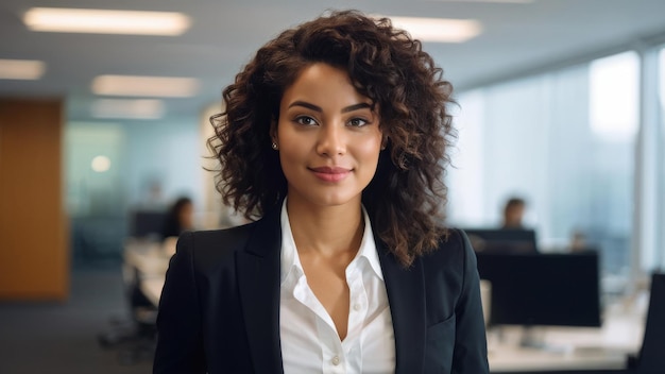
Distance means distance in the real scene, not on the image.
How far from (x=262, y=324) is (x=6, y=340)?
8.43m

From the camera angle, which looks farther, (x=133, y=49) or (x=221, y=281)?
(x=133, y=49)

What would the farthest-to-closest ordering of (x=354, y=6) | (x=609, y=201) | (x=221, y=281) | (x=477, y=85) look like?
1. (x=477, y=85)
2. (x=609, y=201)
3. (x=354, y=6)
4. (x=221, y=281)

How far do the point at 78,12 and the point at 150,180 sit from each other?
10.9 meters

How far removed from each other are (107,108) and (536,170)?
8407 millimetres

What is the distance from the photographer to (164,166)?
1734cm

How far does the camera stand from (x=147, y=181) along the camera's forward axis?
17094 mm

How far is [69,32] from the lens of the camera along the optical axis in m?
7.29

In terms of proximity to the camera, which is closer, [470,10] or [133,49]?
[470,10]

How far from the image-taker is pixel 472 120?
39.8 feet

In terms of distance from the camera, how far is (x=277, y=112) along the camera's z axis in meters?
1.67

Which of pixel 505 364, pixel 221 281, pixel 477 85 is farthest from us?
pixel 477 85

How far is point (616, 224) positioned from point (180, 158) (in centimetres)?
1073

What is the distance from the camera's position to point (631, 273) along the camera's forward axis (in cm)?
789

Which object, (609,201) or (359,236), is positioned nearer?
(359,236)

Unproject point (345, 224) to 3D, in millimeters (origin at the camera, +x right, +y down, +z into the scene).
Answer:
(26, 74, 1688)

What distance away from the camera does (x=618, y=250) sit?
8.60 meters

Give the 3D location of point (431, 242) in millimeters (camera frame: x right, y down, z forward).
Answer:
(193, 108, 1675)

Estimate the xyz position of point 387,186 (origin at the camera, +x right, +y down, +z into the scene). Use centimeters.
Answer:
(11, 0, 175)

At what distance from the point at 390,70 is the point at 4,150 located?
11620 millimetres

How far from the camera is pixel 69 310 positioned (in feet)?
38.0

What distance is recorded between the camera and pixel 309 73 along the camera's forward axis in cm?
158

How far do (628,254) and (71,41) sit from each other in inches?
218
